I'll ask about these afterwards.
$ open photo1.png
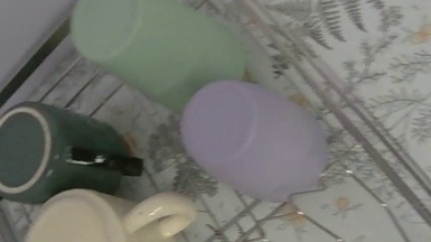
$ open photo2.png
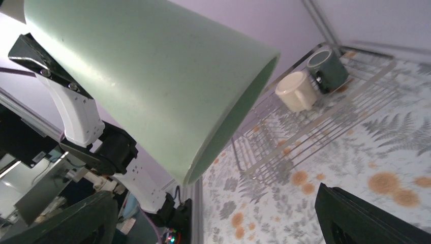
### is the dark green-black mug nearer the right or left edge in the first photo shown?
left

